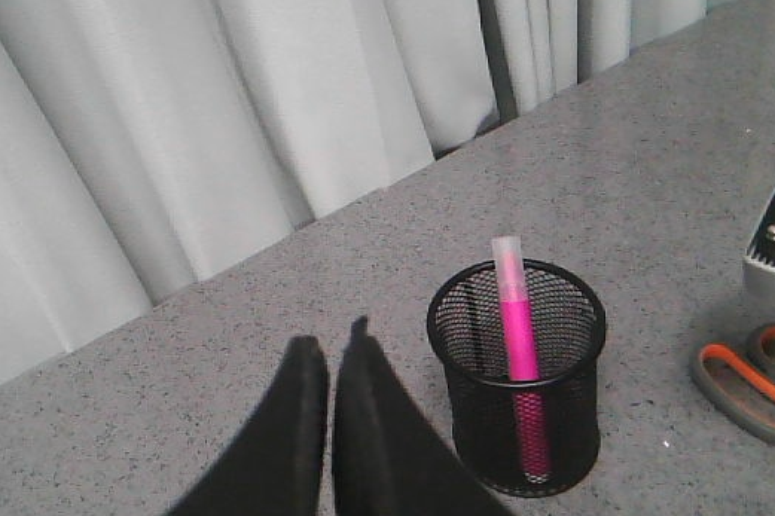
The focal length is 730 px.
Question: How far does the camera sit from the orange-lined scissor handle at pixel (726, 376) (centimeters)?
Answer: 42.9 cm

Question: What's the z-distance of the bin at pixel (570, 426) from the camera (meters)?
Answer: 0.372 m

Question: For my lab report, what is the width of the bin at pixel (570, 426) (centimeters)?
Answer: 8.0 cm

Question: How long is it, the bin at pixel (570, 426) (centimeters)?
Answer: 13.7 cm

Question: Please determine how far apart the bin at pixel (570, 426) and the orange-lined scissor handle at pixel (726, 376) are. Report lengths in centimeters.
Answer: 12.3 cm

